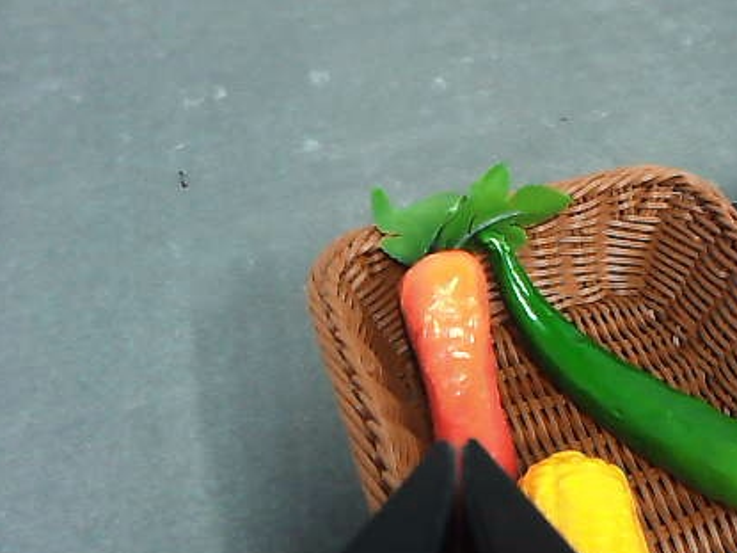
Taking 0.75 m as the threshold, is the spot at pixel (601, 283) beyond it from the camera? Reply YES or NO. NO
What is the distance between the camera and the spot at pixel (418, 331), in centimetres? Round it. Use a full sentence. From where the picture was taken, the spot at pixel (418, 331) is about 33 cm away.
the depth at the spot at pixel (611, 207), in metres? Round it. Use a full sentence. The distance between the lens and the spot at pixel (611, 207) is 0.38 m.
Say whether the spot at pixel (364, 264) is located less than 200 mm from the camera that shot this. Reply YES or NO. NO
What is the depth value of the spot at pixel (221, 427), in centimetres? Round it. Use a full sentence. The distance from the camera to the spot at pixel (221, 427) is 38 cm.
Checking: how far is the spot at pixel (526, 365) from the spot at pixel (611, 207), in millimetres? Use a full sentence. distance from the spot at pixel (526, 365) to the spot at pixel (611, 207) is roughly 87 mm
